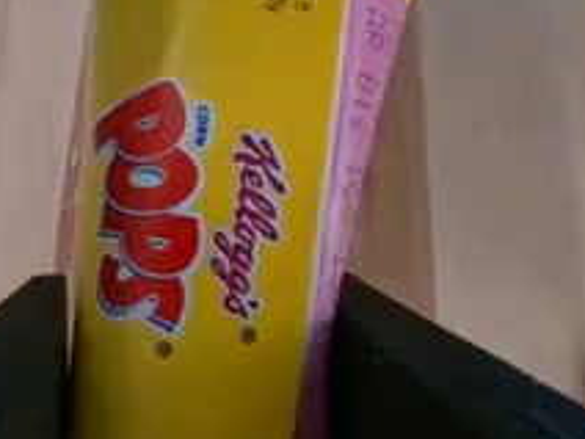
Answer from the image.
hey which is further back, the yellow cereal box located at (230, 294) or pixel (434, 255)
pixel (434, 255)
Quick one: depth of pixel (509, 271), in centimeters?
~28.9 centimeters
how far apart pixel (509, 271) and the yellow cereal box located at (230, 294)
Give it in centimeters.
~20.9 centimeters
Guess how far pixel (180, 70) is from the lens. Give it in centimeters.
~9.3 centimeters
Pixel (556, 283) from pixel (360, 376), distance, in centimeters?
~21.1 centimeters
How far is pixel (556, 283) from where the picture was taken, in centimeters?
~29.0 centimeters
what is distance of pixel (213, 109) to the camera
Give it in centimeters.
~9.3 centimeters
